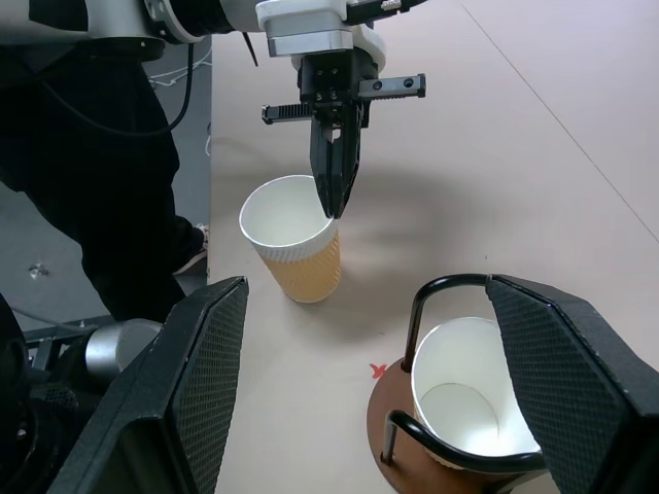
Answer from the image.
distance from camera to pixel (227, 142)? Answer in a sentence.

The estimated depth of pixel (227, 142) from the camera is 468 mm.

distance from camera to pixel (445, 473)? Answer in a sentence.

The estimated depth of pixel (445, 473) from the camera is 256 mm.

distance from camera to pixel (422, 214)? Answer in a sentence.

The estimated depth of pixel (422, 214) from the camera is 385 mm.

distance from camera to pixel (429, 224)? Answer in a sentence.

The estimated depth of pixel (429, 224) from the camera is 378 mm.

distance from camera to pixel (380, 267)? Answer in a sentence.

The estimated depth of pixel (380, 267) from the camera is 358 mm.

